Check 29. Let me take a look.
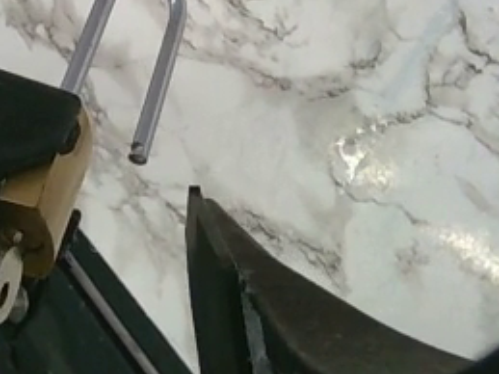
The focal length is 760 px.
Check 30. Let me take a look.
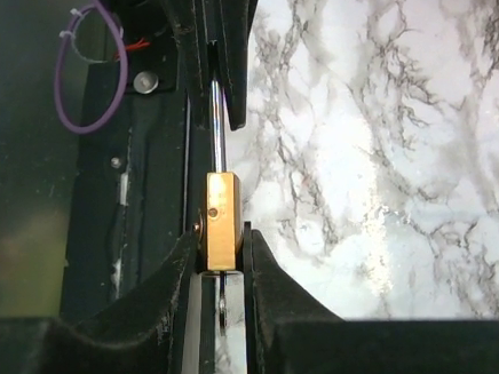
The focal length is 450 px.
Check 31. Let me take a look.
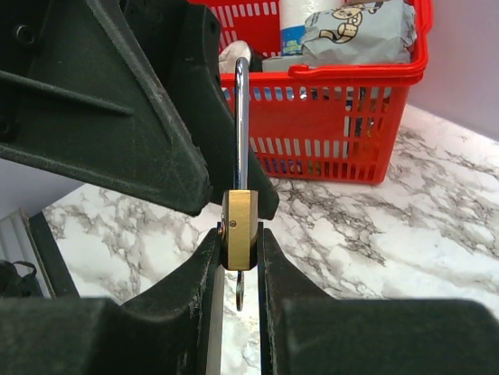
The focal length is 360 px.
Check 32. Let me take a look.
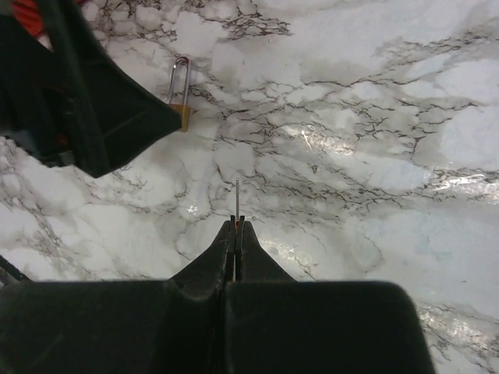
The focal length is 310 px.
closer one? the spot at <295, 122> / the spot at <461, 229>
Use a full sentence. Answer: Between the spot at <295, 122> and the spot at <461, 229>, the one that comes first in depth is the spot at <461, 229>.
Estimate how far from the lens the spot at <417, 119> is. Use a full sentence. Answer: Measured from the camera, the spot at <417, 119> is 22.4 centimeters away.
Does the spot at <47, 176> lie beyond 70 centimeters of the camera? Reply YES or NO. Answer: NO
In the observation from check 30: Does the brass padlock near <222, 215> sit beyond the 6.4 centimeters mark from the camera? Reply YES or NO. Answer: YES
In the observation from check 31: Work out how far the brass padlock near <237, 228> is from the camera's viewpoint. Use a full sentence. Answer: Judging by eye, the brass padlock near <237, 228> is 12.0 centimeters from the camera.
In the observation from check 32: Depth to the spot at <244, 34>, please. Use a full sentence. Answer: Along the camera's viewing axis, the spot at <244, 34> is 28.0 centimeters out.
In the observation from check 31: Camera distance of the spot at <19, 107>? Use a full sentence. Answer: The image puts the spot at <19, 107> at a depth of 11.9 centimeters.
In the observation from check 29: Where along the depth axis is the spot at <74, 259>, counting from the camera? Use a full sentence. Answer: From the lens, the spot at <74, 259> is about 53.3 centimeters away.
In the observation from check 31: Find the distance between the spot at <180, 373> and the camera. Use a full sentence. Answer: The spot at <180, 373> is at a depth of 6.6 centimeters.
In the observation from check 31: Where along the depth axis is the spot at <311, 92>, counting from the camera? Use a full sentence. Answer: The depth of the spot at <311, 92> is 47.8 centimeters.
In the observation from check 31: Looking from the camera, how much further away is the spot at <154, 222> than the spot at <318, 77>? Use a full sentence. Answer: From the viewpoint, the spot at <154, 222> is farther than the spot at <318, 77> by approximately 21.5 centimeters.
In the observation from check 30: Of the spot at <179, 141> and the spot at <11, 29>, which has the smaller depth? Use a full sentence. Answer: Of the two, the spot at <179, 141> and the spot at <11, 29>, the one nearest the camera is the spot at <179, 141>.
